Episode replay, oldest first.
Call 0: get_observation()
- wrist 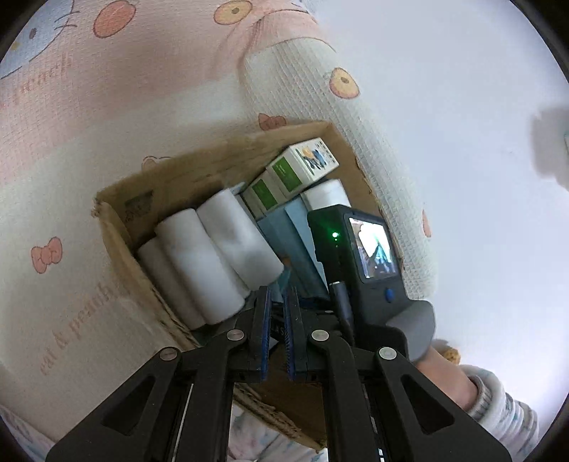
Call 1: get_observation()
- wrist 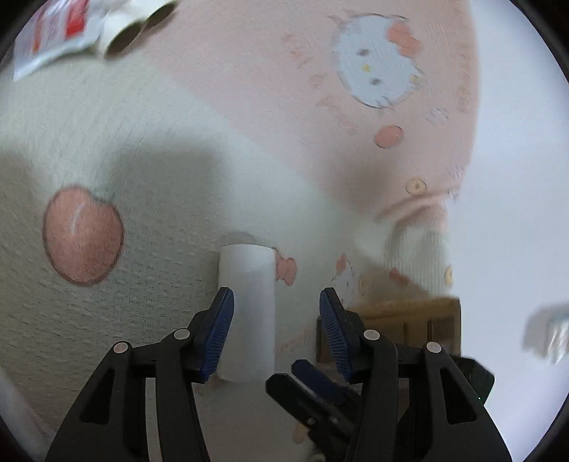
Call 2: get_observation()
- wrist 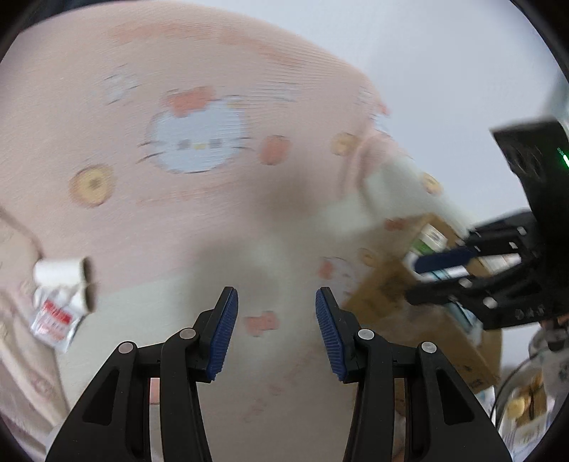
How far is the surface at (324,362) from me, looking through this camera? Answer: 11.5 in
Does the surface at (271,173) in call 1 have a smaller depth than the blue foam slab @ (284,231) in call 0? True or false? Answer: true
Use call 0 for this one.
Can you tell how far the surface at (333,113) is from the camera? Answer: 11.2 in
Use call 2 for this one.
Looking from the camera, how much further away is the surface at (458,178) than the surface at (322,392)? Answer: 6.8 in
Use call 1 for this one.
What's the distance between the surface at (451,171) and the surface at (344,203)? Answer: 13.3 in
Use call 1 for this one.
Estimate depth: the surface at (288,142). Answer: 10.8 in
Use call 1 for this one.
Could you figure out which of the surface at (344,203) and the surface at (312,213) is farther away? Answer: the surface at (344,203)
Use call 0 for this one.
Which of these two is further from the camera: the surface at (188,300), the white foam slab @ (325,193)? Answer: the white foam slab @ (325,193)
